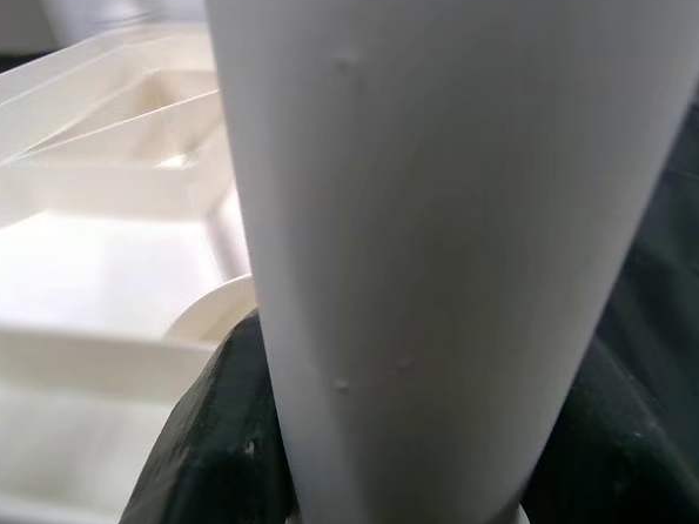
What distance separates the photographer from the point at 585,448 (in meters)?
0.057

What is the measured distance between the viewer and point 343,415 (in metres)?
0.055

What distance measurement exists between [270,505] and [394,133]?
0.046 meters

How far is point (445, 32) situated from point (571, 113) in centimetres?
1.5

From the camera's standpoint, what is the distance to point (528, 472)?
2.43 inches

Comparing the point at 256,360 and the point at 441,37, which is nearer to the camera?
the point at 441,37

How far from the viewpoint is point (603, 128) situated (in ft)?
0.161

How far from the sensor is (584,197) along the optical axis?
0.053 metres

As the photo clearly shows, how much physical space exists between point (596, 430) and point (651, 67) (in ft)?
0.133

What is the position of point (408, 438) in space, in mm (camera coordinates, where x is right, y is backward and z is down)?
(7, -54, 20)

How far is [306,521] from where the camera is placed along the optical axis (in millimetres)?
66

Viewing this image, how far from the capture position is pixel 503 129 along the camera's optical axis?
0.156 ft

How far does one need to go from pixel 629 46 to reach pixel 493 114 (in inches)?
0.55

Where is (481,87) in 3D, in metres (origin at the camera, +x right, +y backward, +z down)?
(0.013, -0.046, -0.017)

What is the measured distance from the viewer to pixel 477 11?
0.042 metres

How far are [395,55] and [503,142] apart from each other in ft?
0.046

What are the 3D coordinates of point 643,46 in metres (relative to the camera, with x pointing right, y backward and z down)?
(0.028, -0.045, -0.021)

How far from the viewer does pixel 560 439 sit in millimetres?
59
